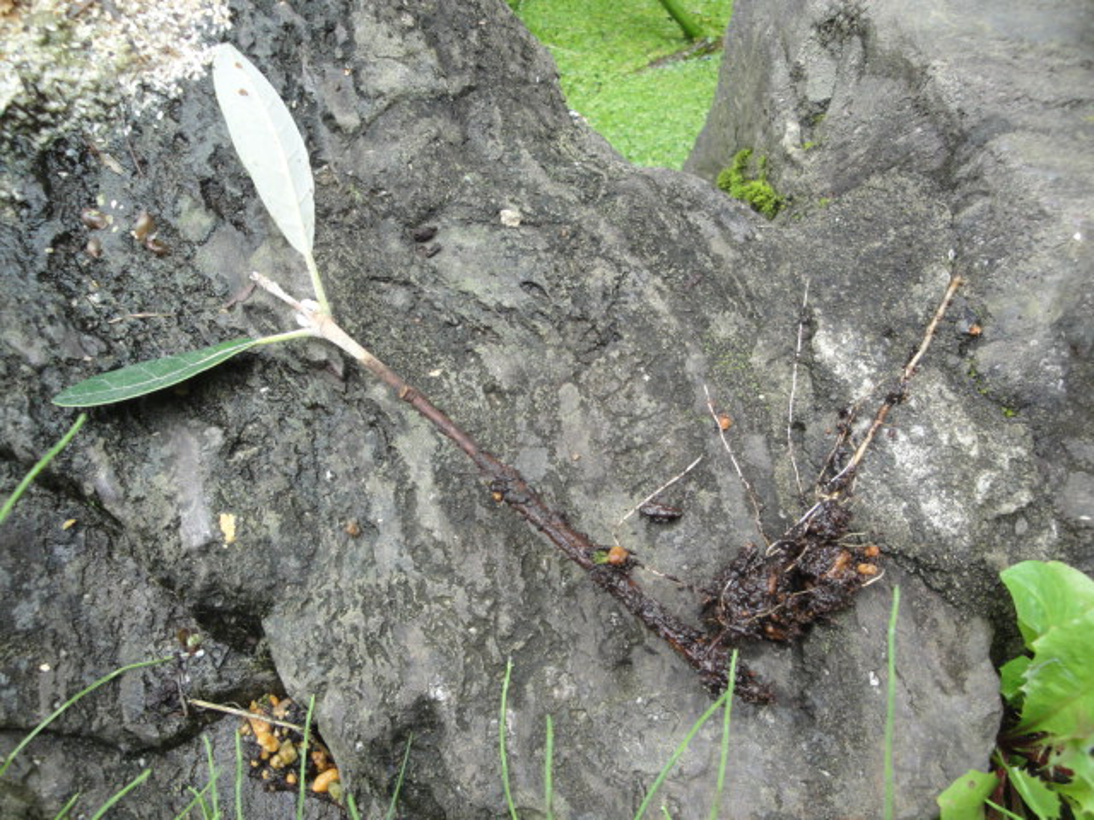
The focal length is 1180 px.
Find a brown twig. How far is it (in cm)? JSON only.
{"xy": [544, 515], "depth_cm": 30.2}
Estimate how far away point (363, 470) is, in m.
0.30
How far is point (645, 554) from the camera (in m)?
0.30
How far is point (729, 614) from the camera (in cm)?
28.9
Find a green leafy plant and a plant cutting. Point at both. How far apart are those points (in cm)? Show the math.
Green leafy plant: at (315, 316), depth ≈ 30.7 cm
Plant cutting: at (732, 598), depth ≈ 29.0 cm
Gap across the image ≈ 12.7 cm
Depth gap = 30.7 − 29.0 = 1.7 cm
Straight-line distance = √(gap across the image² + depth gap²) = √(12.7² + 1.7²) = 12.8 cm
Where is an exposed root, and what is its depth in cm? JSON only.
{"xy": [812, 540], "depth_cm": 29.6}
